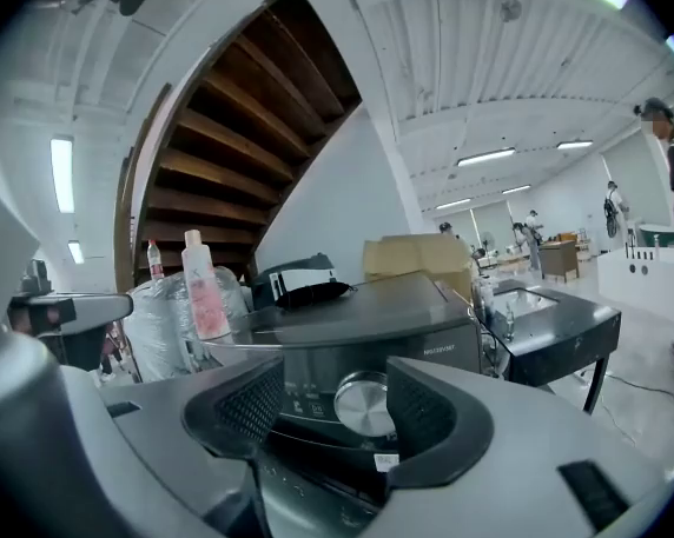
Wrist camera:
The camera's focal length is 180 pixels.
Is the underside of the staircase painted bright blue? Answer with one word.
No

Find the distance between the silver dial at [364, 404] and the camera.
Roughly 13.2 centimeters.

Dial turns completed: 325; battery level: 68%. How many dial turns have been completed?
325 dial turns

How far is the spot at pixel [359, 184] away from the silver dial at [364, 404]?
About 168.9 centimeters.

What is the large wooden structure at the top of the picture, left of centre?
A staircase

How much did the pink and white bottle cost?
I can't tell its price from the photo.

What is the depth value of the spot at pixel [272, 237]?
It's 187.1 centimeters away.

